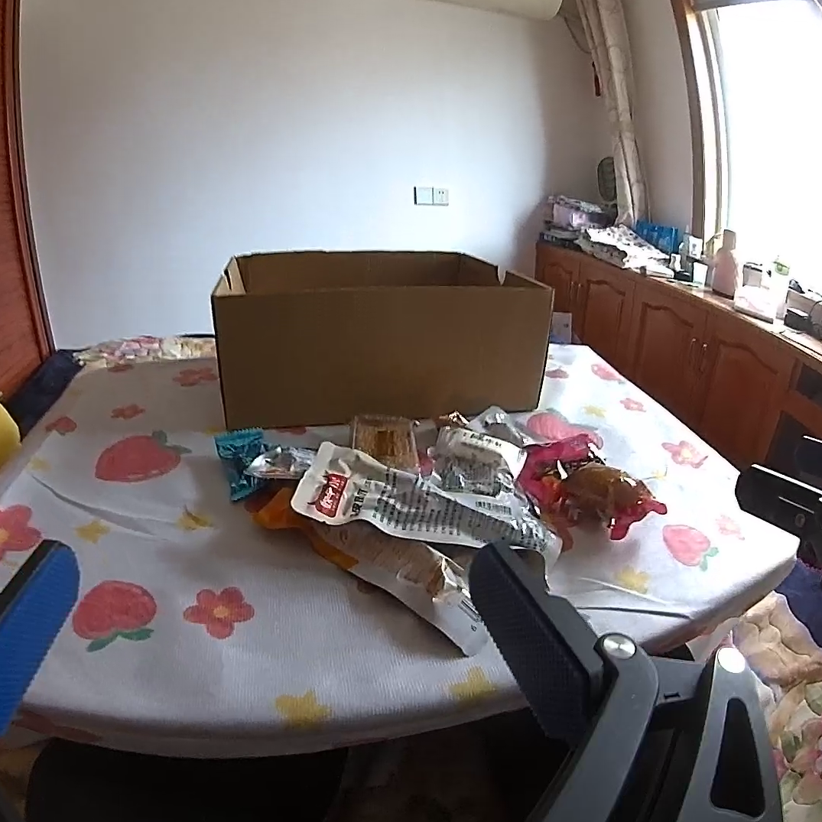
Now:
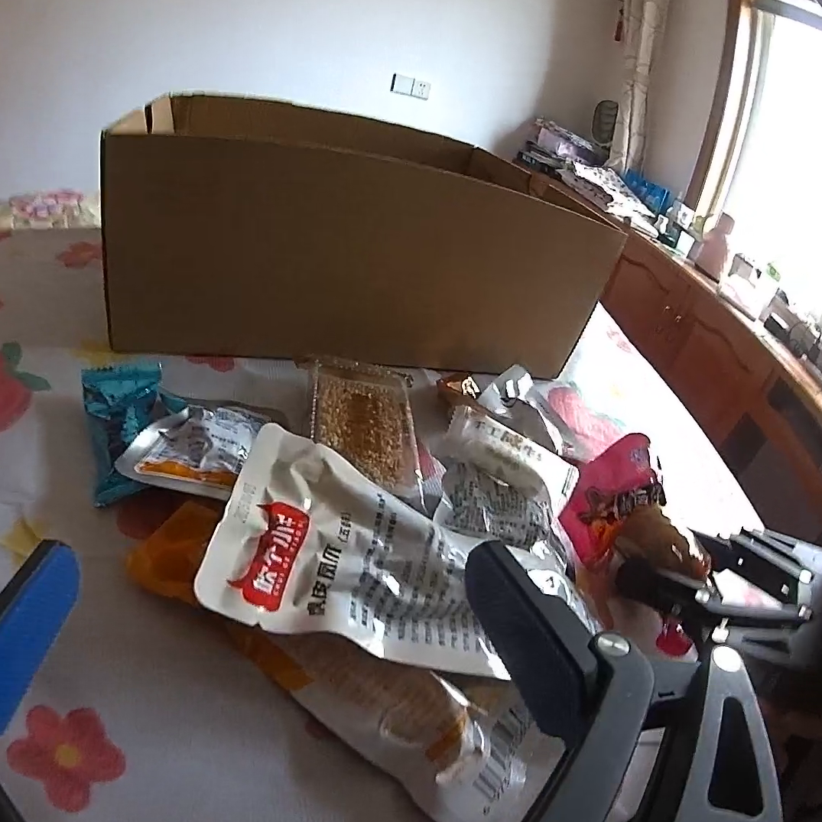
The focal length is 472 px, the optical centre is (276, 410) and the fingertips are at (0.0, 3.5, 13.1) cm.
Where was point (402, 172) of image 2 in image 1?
[395, 294]
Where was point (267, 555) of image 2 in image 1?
[327, 491]
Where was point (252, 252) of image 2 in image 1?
[306, 359]
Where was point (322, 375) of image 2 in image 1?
[358, 424]
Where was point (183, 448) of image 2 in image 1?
[280, 465]
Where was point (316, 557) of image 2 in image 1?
[353, 494]
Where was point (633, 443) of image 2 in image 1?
[578, 437]
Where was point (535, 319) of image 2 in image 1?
[504, 371]
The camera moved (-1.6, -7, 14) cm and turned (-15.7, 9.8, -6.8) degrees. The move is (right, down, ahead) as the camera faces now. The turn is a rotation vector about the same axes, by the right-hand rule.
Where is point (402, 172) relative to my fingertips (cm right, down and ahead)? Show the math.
In image 1: (395, 294)
Lens distortion: too large to triangulate
Depth by eye ≈ 19.1 cm
Right of the camera ≈ 5.8 cm
Down from the camera ≈ -10.9 cm
Offset = (right, down, depth) − fingertips = (5.8, -10.9, 19.1) − (0.0, 3.5, 13.1) = (5.8, -14.4, 6.0) cm
Between the fingers? no
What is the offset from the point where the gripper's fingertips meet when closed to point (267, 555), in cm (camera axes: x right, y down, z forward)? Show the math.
In image 1: (327, 491)
Lens distortion: small
Corrected for the turn = (327, 491) rotated by (15.7, -9.8, 6.8) degrees = (243, 361)
Shift in y = 361 − 555 = -194 px
Pixels from centre = 361 − 410 = -49 px
Depth = (focal length × move down − pixels from centre × move ahead) / shift = (472 × (-7) − (-49) × 14) / (-194) = (-3304 − (-686)) / (-194) = -2618 / (-194) = 13.5 cm
Right of the camera ≈ -0.3 cm
Down from the camera ≈ 4.3 cm
Offset = (right, down, depth) − fingertips = (-0.3, 4.3, 13.5) − (0.0, 3.5, 13.1) = (-0.3, 0.8, 0.4) cm
Between the fingers? yes
